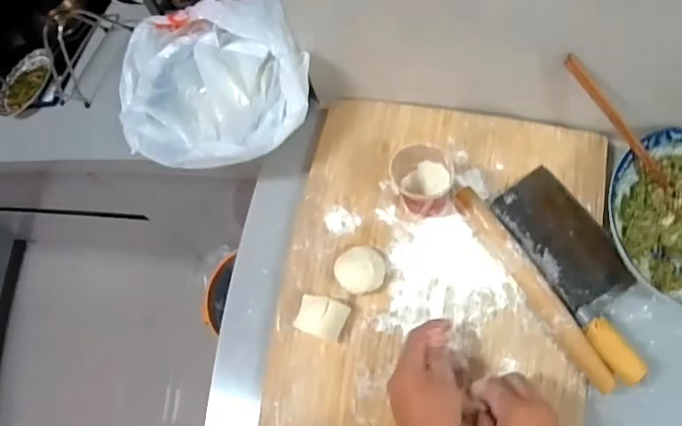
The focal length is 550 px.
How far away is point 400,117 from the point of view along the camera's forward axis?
699mm

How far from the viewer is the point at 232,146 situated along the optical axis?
0.63 meters

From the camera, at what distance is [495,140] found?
0.66 m

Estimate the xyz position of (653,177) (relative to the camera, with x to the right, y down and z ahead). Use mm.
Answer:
(354, -53, 556)

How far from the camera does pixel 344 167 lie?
68.2 centimetres

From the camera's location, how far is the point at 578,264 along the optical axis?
56.2 centimetres

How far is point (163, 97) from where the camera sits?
732mm

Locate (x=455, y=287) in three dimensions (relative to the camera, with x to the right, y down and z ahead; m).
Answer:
(0.127, 0.082, 0.592)

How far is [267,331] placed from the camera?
0.64 meters

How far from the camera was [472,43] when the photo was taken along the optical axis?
0.67 meters

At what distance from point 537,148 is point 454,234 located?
0.15 metres

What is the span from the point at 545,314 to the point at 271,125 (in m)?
0.38

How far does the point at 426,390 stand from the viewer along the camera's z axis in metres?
0.48

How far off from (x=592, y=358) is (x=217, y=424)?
1.449ft

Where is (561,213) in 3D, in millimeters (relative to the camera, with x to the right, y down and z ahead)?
(251, -3, 591)
